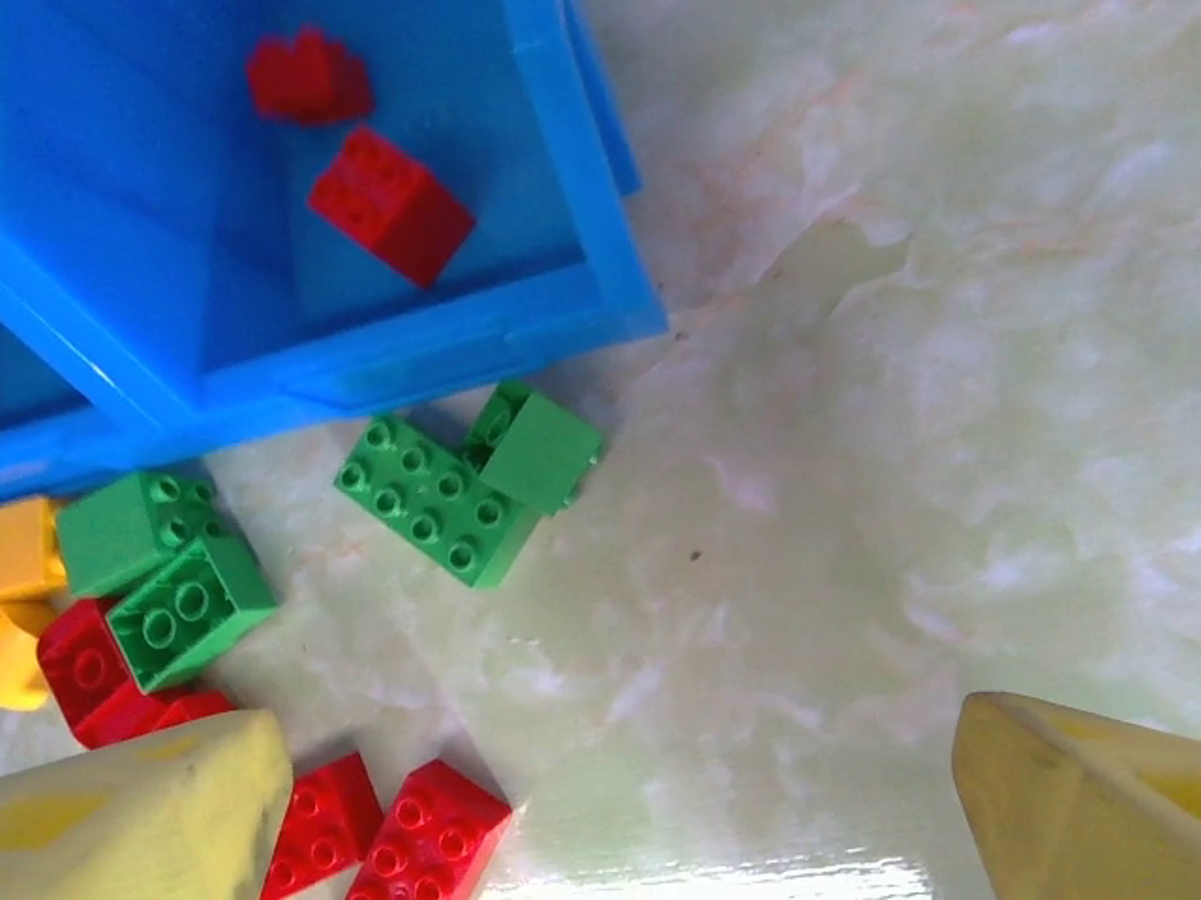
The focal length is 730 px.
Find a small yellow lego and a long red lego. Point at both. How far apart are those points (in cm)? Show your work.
Small yellow lego: at (23, 619), depth ≈ 27.6 cm
Long red lego: at (378, 195), depth ≈ 23.2 cm
Offset in the image plane ≈ 20.9 cm
Depth offset = 27.6 − 23.2 = 4.4 cm
Straight-line distance = √(offset in the image plane² + depth offset²) = √(20.9² + 4.4²) = 21.4 cm
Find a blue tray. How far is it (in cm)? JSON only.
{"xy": [184, 314], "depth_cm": 22.1}
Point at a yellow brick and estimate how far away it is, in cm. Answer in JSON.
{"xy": [30, 563], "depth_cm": 25.8}
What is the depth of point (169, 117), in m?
0.234
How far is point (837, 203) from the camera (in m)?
0.236
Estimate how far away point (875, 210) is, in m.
0.233
